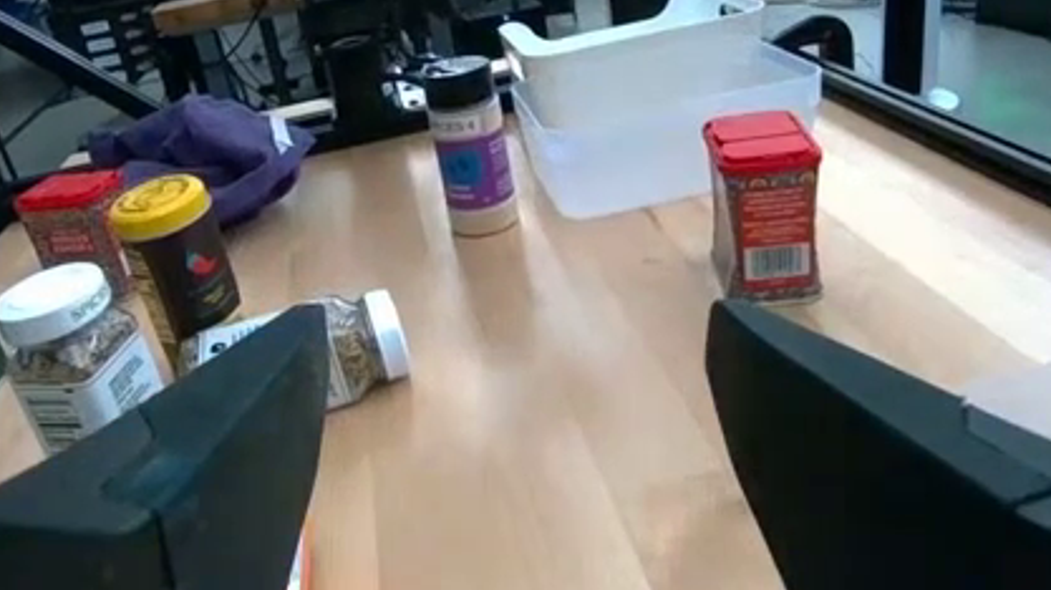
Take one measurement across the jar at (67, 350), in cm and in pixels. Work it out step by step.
Real size ≈ 5.6 cm
Opposite edges: (10, 382), (131, 316)
Apparent size = √((131 - 10)² + (382 - 316)²) = 138 px
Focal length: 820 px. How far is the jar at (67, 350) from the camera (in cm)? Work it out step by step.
Depth = focal length · real size / apparent size = 820 · 5.6 / 138 = 33.3 cm
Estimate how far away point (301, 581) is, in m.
0.285
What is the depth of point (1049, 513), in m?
0.055
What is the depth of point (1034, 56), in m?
3.143
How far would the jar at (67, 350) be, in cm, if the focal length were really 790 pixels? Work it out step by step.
Depth = focal length · real size / apparent size = 790 · 5.6 / 138 = 32.1 cm
